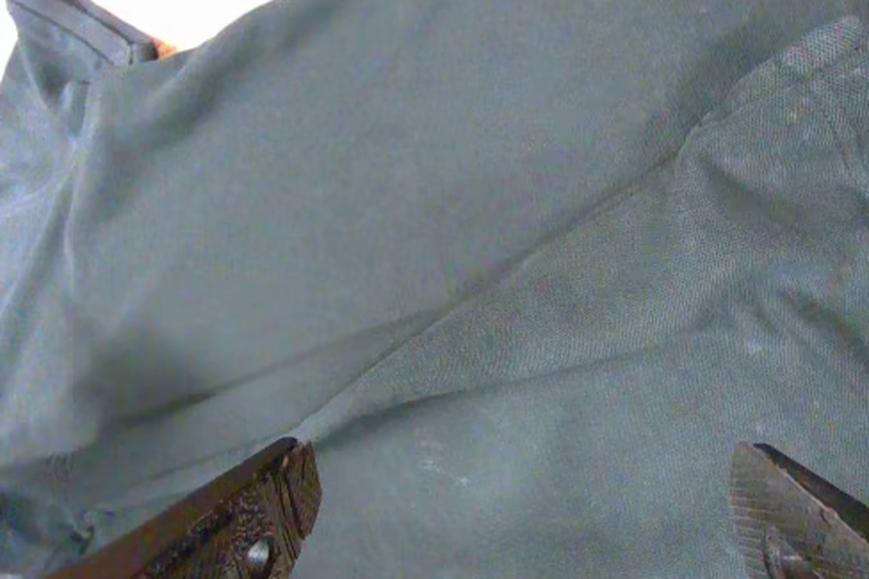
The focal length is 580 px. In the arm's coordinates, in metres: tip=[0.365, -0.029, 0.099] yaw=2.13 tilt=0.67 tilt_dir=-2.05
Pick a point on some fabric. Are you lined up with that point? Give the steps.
Fabric: at (574, 211)
Going straight down, the gripper lands at: (644, 400)
Error right in the picture ≈ -0.025 m
Error up in the picture ≈ 0.066 m
Picture right, in the arm's axes = (cos(yaw), sin(yaw)) = (cos(2.13), sin(2.13)) = (-0.531, 0.848)
Picture up, in the arm's axes = (-sin(yaw), cos(yaw)) = (-0.848, -0.531)
Move = error right × picture right + error up × picture up = -0.025 × (-0.531, 0.848) + 0.066 × (-0.848, -0.531) = (-0.043, -0.056) m
New position = tip + move = (0.365, -0.029) + (-0.043, -0.056) = (0.322, -0.085) m
Length of the move = √((-0.043)² + (-0.056)²) = 0.071 m
Lined up (within 0.02 m)? 0.071 ≥ 0.02, so no
